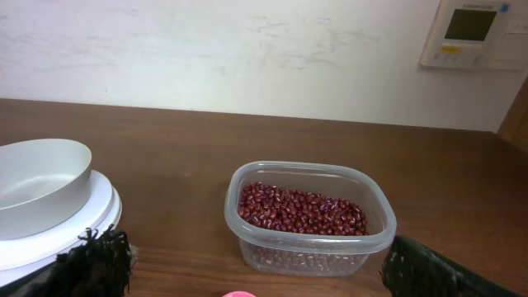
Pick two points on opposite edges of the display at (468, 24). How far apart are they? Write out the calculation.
Actual span ≈ 8.0 cm
Opposite edges: (449, 24), (490, 26)
Span in pixels = √((490 - 449)² + (26 - 24)²) = 41 px
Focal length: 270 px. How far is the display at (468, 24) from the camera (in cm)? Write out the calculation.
Depth = focal length × actual span / span in pixels = 270 × 8.0 / 41 = 52.7 cm
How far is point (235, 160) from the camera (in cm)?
45.7
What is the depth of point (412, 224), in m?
0.350
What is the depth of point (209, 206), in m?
0.354
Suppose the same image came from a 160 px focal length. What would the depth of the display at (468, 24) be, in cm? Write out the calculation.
Depth = focal length × actual span / span in pixels = 160 × 8.0 / 41 = 31.2 cm
